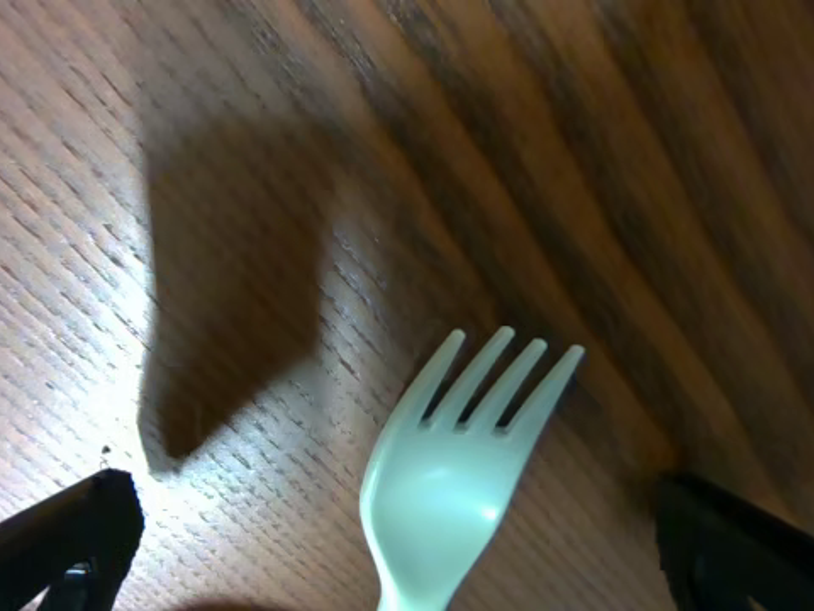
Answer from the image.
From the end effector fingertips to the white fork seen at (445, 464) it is 1.3 cm.
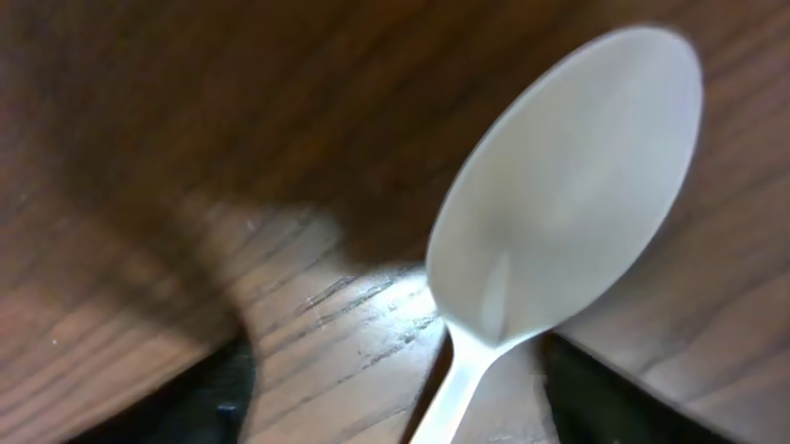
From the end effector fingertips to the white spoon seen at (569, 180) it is 5.8 cm.
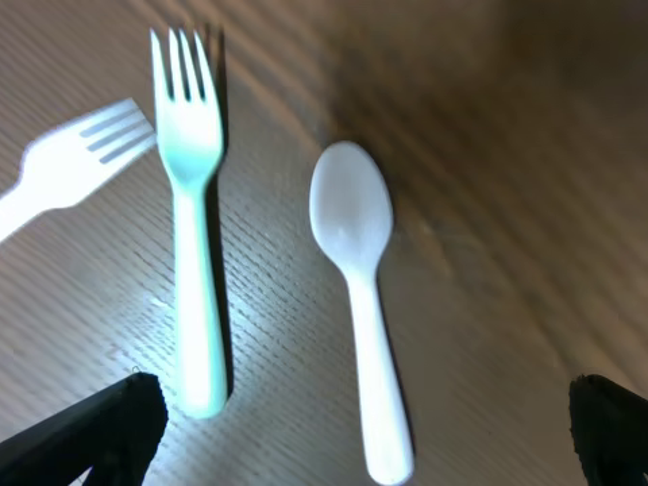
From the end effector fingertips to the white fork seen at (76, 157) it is 15.5 cm.
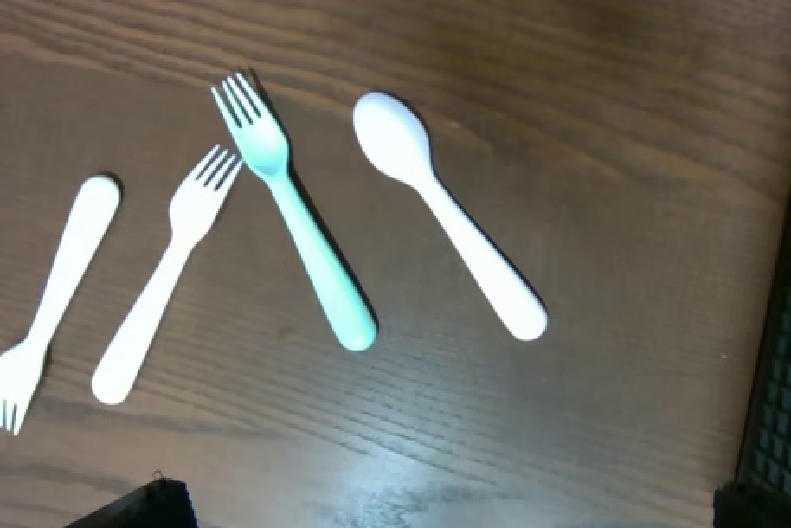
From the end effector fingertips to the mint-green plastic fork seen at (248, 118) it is 27.4 cm.
